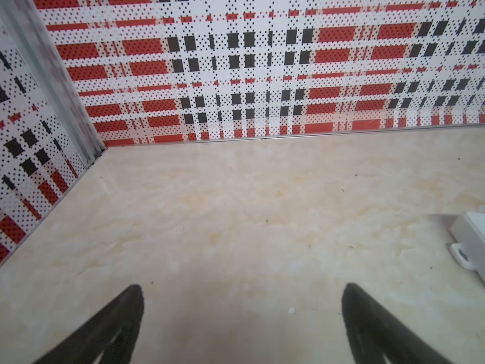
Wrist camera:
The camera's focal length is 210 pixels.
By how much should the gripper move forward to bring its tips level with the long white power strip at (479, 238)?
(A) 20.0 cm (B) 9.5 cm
B
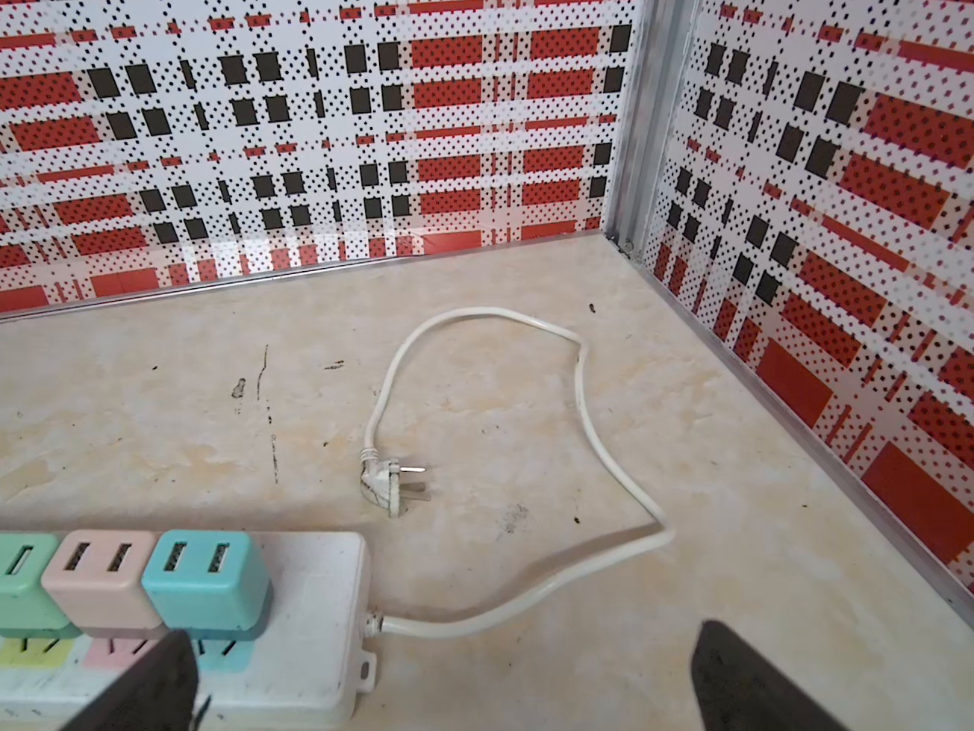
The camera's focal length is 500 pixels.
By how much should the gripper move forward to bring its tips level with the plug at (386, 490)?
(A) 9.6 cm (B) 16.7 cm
B
